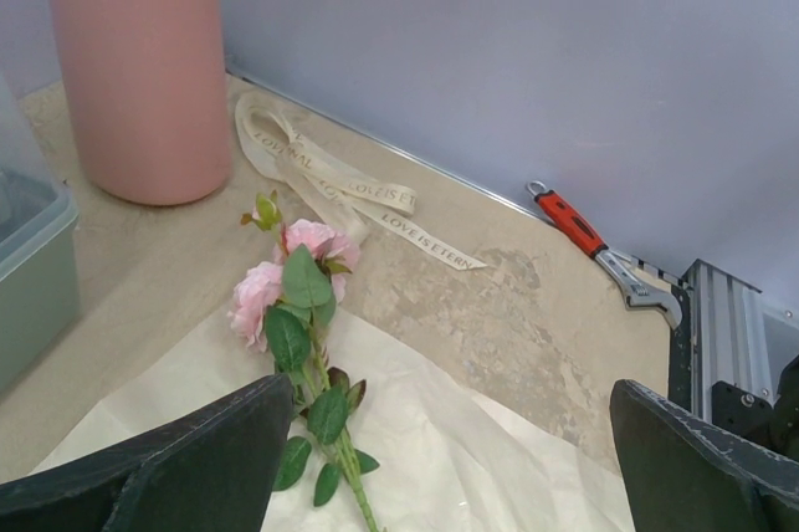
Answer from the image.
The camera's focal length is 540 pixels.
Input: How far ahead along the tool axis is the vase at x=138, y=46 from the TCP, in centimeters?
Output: Roughly 30.8 cm.
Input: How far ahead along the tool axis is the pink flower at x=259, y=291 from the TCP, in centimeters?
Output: Roughly 19.1 cm.
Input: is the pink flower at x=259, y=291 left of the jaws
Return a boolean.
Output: true
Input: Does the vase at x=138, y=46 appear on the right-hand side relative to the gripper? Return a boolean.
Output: false
